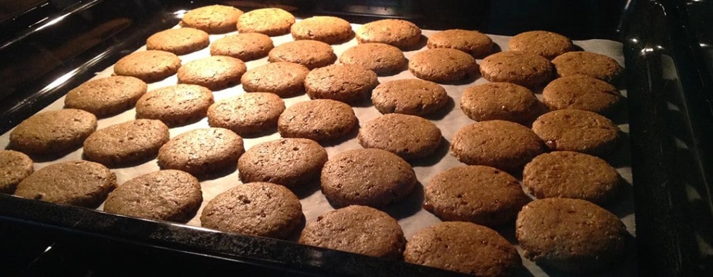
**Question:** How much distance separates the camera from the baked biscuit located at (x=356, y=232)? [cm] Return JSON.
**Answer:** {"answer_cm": 39.2}

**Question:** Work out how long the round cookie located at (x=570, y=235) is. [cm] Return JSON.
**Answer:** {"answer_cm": 6.0}

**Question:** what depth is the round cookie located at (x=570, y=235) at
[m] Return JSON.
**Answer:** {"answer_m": 0.379}

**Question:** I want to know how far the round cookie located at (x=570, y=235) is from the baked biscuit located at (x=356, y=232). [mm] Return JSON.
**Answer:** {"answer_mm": 117}

